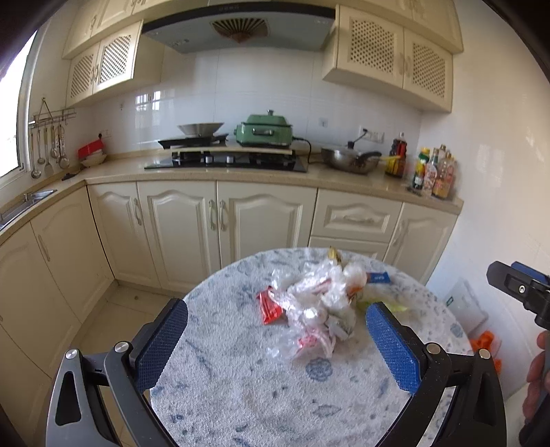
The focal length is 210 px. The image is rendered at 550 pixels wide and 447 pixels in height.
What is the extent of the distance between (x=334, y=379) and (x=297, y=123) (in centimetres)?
129.3

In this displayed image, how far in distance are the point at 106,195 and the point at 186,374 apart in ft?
3.43

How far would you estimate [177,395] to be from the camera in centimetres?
20.5

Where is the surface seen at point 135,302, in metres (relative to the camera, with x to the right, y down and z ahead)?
(-0.859, 0.378, 1.099)

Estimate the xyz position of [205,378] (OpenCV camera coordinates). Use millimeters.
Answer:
(-93, 183, 236)

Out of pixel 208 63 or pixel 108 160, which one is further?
pixel 108 160

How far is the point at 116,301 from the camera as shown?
1.06 m

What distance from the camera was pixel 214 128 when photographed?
0.93 metres

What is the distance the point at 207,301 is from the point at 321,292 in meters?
0.20

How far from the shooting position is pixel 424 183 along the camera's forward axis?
91.3cm

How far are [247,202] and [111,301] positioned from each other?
109.5 cm

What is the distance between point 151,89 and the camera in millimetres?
1013

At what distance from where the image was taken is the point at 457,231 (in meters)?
0.84

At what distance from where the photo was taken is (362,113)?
1109 mm

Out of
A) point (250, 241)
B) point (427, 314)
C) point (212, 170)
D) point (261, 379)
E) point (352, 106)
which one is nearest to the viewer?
point (261, 379)

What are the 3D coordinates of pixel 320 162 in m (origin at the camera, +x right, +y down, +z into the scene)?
(0.244, -0.424, 1.096)

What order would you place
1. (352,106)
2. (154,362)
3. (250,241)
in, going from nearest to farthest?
(154,362), (250,241), (352,106)

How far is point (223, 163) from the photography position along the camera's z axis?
901 mm

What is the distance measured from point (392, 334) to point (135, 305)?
1390 millimetres

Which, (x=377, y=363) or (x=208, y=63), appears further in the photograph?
(x=208, y=63)

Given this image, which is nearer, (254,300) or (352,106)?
(254,300)

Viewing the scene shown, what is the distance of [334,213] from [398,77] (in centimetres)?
82.1

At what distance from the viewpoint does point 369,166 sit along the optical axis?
0.93 m

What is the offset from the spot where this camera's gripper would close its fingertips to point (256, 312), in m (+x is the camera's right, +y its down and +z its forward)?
(-0.031, 0.084, 0.220)

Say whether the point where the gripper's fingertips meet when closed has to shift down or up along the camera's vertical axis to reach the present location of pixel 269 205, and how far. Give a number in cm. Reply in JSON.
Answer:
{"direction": "up", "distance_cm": 17.6}

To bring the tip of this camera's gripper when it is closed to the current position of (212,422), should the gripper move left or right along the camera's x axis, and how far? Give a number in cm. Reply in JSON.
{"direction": "left", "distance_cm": 7.4}

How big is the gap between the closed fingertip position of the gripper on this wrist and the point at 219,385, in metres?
0.20
